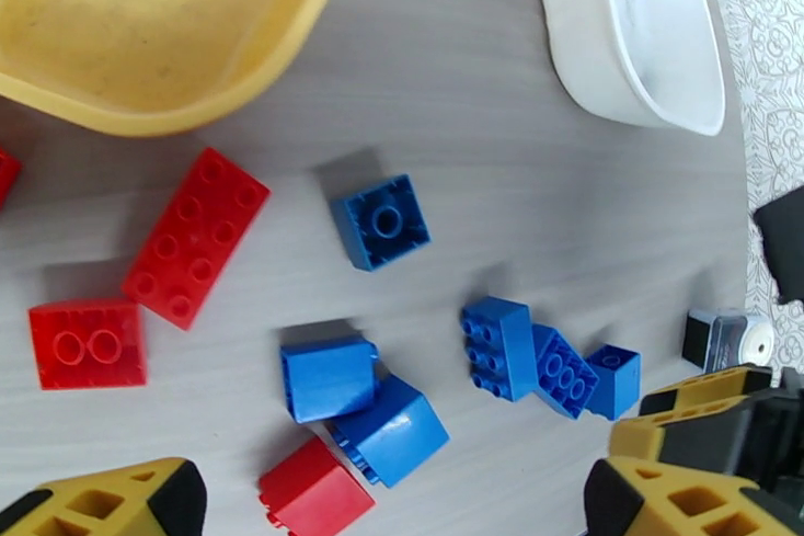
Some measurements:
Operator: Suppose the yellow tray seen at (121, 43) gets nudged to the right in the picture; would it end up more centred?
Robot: yes
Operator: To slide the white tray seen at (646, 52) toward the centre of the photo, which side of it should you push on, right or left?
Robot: right
